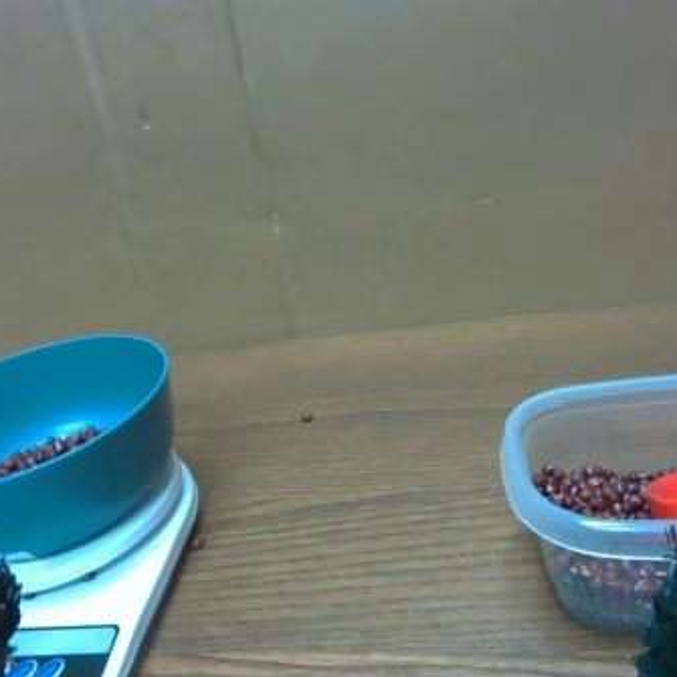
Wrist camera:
**Question:** Along the tool's pointing axis, how far past the tip is the bowl at [25, 449]? A rough figure will do. Spell it out.
**Answer:** Twelve inches.

**Question:** Could you work out how far sideways the hand has to go to line up with the bowl at [25, 449]? A rough figure will do. Spell it out.
**Answer:** Left: eight inches.

